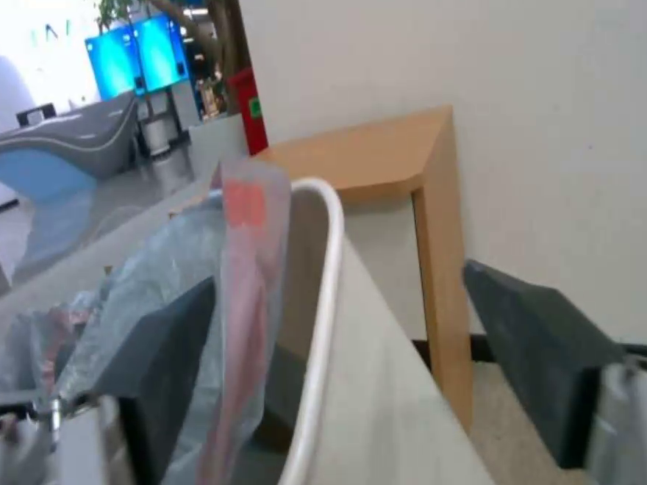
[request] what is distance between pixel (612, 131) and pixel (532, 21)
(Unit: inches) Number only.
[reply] 7.8
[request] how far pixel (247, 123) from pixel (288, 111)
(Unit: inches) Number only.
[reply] 10.7
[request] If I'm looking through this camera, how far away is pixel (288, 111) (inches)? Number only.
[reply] 32.5
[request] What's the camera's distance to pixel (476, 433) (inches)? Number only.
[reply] 28.0
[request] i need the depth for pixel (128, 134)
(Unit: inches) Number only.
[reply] 204.8
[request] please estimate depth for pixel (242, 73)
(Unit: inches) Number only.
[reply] 40.7
